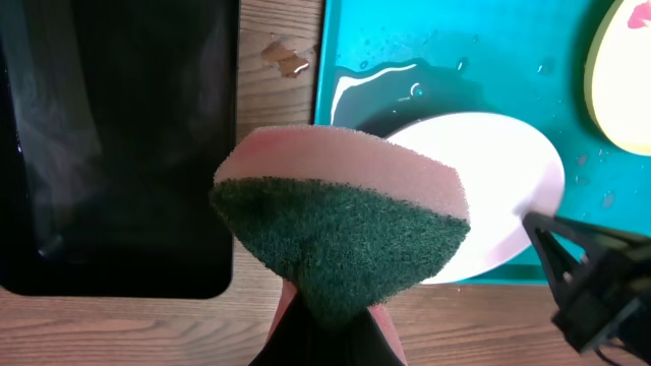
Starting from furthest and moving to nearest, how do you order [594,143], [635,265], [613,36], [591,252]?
[594,143], [613,36], [591,252], [635,265]

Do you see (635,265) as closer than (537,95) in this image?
Yes

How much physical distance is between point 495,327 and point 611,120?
10.09 inches

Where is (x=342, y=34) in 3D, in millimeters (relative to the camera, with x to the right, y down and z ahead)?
(13, -123, 270)

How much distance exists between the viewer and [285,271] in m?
0.074

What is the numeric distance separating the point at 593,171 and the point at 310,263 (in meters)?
0.386

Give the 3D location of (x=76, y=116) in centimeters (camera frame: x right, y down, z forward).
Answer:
(-20.4, -5.5, 26.6)

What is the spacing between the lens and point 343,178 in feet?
0.206

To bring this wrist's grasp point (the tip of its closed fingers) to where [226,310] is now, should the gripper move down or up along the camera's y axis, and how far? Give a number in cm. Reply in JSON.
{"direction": "down", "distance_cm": 9.8}

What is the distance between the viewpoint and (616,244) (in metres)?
0.233

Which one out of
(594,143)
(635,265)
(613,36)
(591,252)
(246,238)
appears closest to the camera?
(246,238)

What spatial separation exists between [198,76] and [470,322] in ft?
1.276

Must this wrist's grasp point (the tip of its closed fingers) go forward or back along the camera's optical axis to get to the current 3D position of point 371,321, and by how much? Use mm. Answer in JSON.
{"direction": "back", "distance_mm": 25}

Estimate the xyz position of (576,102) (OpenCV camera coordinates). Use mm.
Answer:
(237, -78, 310)

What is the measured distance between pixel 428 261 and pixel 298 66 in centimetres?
24.1

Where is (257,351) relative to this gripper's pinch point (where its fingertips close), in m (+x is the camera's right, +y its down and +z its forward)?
(-0.075, 0.152, 0.269)

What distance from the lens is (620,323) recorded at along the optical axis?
0.213 meters

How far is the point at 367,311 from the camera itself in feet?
0.246

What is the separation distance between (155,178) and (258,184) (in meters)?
0.263

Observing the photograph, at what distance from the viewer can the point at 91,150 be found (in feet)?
0.905

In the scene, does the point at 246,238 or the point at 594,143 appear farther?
the point at 594,143

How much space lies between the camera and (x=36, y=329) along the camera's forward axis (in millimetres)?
325

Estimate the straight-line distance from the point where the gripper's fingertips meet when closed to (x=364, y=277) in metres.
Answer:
0.030

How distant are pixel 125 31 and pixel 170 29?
0.109 feet

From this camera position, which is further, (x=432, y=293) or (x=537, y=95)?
(x=432, y=293)

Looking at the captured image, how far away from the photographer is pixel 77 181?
0.282 metres

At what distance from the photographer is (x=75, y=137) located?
0.890 feet
